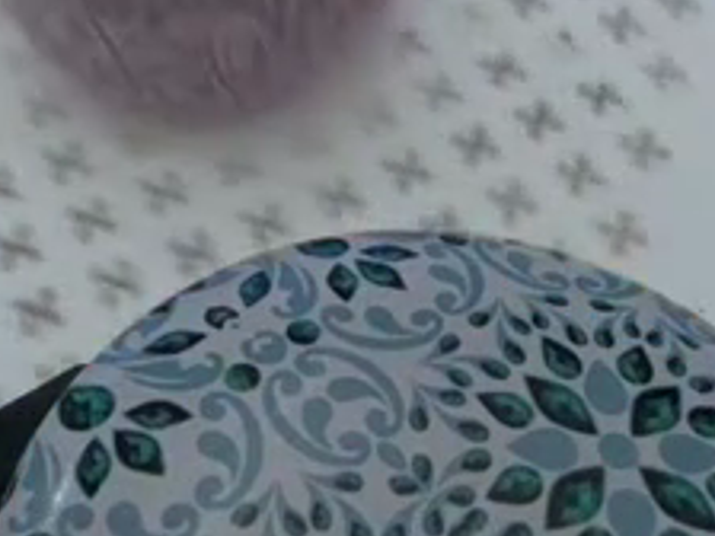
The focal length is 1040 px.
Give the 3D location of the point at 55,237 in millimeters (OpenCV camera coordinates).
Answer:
(-44, -4, 147)

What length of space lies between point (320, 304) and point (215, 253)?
70mm

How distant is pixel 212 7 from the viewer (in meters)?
0.128

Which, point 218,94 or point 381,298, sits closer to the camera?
point 381,298

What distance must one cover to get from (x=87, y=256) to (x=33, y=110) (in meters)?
0.029

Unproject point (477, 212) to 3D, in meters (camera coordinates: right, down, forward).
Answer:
(0.017, -0.008, 0.153)

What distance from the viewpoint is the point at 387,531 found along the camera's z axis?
67 mm

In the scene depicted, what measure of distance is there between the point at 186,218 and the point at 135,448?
3.20 inches

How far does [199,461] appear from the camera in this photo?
0.070 meters

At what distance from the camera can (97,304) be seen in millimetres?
142

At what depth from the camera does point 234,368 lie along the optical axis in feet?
0.245

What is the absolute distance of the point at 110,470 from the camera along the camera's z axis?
7.1 cm

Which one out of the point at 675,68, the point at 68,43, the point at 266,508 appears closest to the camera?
the point at 266,508

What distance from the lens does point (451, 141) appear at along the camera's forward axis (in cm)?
15.9

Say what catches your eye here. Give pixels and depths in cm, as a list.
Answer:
- teal floral lid (435, 528): 6.7 cm

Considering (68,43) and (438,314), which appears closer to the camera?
(438,314)

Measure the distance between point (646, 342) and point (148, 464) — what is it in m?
0.038

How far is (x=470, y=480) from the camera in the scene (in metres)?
0.069
